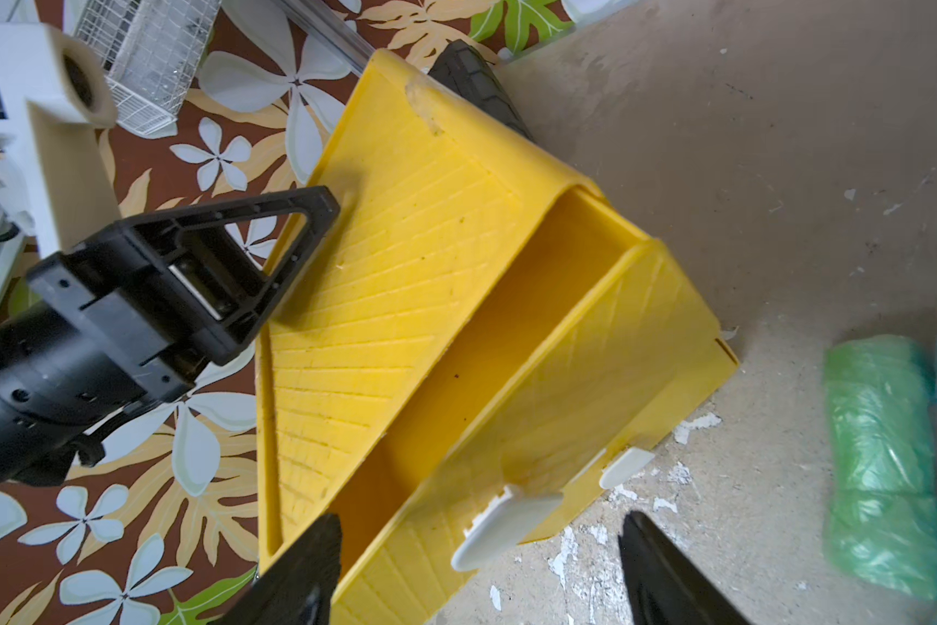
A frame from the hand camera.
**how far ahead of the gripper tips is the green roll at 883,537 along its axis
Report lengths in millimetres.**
44

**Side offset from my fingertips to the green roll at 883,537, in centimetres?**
right: 17.8

